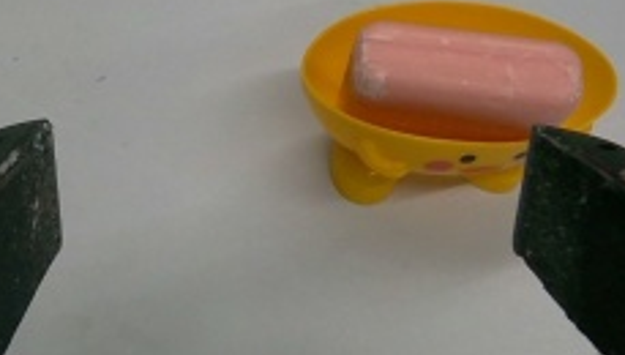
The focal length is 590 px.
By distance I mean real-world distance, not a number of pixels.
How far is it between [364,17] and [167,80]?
9.9 centimetres

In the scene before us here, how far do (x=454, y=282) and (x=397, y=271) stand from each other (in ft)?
0.07

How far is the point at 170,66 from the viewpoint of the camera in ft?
0.93

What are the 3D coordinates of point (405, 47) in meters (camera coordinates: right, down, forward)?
(0.031, -0.044, 0.203)

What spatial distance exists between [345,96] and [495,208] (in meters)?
0.10

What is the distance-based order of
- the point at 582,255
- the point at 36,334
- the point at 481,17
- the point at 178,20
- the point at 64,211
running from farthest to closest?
the point at 178,20, the point at 481,17, the point at 64,211, the point at 36,334, the point at 582,255

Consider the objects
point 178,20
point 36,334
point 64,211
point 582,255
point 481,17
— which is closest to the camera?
point 582,255

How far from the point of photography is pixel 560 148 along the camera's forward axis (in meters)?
0.09

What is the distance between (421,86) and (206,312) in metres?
0.11

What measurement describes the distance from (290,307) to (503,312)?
0.273 ft

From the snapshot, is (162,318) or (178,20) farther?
(178,20)

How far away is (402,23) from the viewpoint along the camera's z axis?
0.21 metres

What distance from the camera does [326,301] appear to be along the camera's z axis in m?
0.23

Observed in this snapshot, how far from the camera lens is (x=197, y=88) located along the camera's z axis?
278mm

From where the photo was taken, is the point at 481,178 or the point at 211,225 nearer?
the point at 211,225

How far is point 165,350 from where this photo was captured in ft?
0.69

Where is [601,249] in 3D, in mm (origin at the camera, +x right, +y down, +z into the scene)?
(38, 9, 86)

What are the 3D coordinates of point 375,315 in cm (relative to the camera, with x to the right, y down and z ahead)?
(2.3, 5.2, 23.5)

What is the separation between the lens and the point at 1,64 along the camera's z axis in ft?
0.86

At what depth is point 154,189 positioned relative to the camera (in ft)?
0.80

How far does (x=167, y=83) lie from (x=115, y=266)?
0.313 feet

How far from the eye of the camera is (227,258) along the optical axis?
0.23 m
